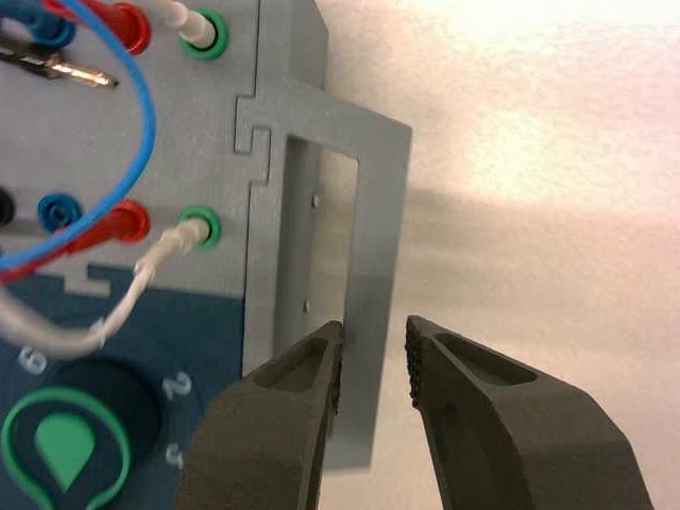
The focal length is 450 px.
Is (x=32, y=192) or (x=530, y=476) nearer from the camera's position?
(x=530, y=476)

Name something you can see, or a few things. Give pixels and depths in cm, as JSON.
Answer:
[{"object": "knob", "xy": [66, 447], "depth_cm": 14.3}]

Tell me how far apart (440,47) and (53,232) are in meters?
0.171

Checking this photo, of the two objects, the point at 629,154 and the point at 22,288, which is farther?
the point at 629,154

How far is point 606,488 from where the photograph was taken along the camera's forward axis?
0.069 m

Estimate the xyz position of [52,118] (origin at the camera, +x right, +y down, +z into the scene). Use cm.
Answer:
(-8.8, -4.2, 14.0)

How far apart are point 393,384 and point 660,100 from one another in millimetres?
184

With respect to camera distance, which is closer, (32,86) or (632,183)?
(32,86)

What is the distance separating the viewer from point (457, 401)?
0.093m

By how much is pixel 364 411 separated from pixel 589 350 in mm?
139

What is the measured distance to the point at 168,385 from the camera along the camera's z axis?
0.157m

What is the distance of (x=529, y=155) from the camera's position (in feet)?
0.680

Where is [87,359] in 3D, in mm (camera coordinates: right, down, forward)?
(-87, 36, 158)

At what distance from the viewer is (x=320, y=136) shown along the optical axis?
13.3 centimetres

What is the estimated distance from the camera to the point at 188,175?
0.140 meters

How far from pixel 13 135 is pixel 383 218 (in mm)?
119

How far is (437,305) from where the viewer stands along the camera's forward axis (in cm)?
22.7

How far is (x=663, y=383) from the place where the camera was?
0.224m
